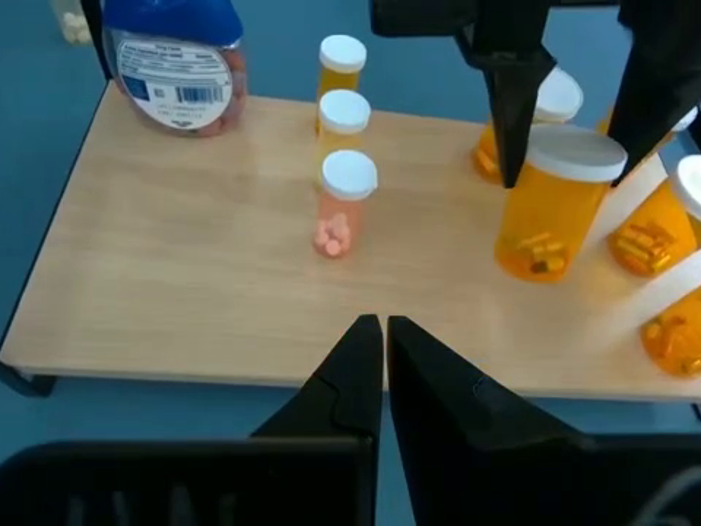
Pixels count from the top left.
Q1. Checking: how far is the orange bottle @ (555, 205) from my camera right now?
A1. Estimated at 20.9 centimetres.

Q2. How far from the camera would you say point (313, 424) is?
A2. Close to 6.1 centimetres.

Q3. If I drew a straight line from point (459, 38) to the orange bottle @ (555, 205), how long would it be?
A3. Looks like 8.7 centimetres.

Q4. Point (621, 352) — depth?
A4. 26.6 centimetres or so.

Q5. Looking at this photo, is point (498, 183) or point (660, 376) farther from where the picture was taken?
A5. The more distant is point (498, 183).

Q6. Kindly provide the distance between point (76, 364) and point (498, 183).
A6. It's about 26.7 centimetres.

